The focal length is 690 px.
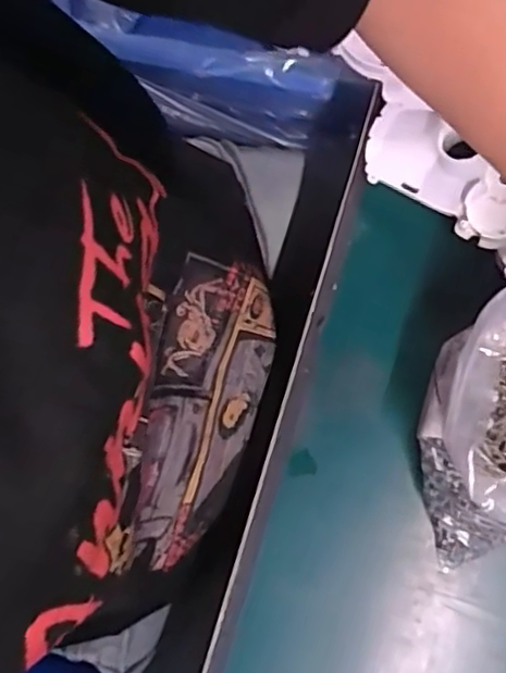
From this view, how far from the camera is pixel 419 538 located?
360 mm

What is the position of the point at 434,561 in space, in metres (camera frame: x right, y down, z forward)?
(0.096, 0.117, 0.359)

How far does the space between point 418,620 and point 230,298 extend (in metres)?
0.194

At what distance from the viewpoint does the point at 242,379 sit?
0.420 meters

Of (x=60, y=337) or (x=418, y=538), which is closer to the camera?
(x=60, y=337)

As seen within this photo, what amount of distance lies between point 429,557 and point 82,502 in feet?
0.620

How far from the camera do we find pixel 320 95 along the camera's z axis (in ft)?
1.804

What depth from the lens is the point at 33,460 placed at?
24.8cm

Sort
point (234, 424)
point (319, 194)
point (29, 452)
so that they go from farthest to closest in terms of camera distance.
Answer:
point (319, 194) → point (234, 424) → point (29, 452)

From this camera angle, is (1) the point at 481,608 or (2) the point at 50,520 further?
(1) the point at 481,608

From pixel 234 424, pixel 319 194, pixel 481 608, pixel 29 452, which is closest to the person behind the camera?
pixel 29 452

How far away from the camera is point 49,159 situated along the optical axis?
0.779 feet

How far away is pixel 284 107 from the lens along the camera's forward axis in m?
0.596

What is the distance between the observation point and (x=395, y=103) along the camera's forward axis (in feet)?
1.227

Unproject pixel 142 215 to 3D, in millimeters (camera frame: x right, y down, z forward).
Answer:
(-40, -46, 270)

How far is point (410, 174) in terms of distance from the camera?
0.373m

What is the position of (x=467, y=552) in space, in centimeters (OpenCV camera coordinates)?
(11.0, 11.0, 34.8)

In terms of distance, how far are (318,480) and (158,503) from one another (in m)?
0.086

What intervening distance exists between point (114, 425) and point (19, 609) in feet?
0.212

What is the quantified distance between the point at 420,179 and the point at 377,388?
118mm

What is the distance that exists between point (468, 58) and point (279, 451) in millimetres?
222

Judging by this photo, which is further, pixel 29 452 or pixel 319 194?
pixel 319 194

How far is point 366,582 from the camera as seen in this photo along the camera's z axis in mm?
365
